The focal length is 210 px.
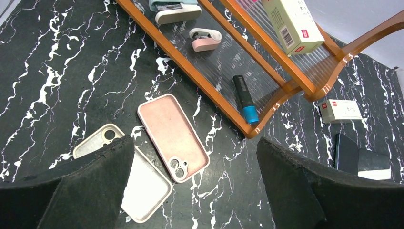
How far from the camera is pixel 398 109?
0.690m

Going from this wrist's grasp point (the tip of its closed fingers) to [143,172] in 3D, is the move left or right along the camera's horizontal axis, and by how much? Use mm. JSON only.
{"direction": "left", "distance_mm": 85}

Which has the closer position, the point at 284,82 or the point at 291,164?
the point at 291,164

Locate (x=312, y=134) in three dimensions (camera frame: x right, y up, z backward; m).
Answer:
(0.280, -0.045, -0.501)

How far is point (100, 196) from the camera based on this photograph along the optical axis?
3.85 inches

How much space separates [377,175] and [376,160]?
45mm

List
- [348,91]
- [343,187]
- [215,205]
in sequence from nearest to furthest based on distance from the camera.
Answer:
[343,187]
[215,205]
[348,91]

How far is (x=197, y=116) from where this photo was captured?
1.310 ft

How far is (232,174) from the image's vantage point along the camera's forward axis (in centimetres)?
38.7

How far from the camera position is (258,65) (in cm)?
49.4

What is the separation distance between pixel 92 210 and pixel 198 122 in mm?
311

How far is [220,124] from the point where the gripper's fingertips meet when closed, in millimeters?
267

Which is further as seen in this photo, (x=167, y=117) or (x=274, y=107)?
(x=274, y=107)

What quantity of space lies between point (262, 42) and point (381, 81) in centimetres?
68.0

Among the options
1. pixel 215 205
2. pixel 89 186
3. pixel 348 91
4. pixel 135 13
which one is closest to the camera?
pixel 89 186

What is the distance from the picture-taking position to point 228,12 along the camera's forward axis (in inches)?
20.84

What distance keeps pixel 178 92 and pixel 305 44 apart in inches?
9.03

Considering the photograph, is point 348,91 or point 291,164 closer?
point 291,164

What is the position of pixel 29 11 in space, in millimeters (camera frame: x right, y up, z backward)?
(-287, 178, -345)

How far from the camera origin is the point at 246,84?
1.517 feet

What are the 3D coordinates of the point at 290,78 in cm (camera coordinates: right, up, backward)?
(24.0, 9.9, -53.4)

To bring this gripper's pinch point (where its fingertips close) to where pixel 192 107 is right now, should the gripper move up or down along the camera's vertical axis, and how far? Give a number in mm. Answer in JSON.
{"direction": "up", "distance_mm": 35}

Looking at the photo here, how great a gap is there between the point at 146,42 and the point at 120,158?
0.339 m

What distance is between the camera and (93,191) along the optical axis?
0.092m

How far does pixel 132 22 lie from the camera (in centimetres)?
41.3

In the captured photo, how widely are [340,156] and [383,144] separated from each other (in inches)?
8.46

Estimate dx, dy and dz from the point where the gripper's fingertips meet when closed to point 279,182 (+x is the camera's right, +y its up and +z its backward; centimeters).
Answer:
(4.5, -1.7, 4.2)
